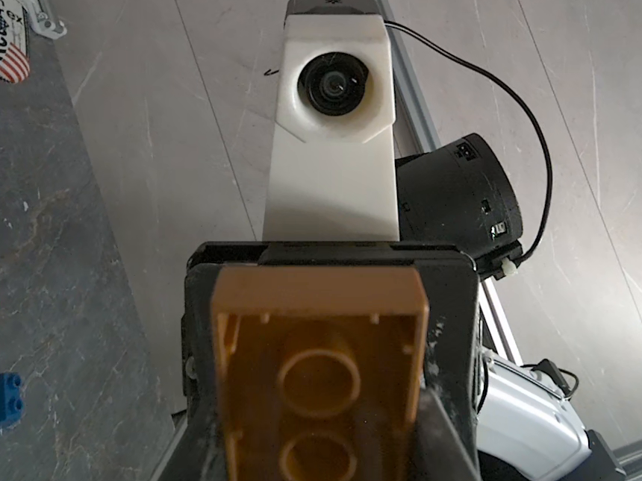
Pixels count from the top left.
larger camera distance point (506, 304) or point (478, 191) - point (506, 304)
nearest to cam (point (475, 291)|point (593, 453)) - point (475, 291)
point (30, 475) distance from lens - 44 centimeters
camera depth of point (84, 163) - 67 centimeters
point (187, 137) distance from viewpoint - 75 centimeters
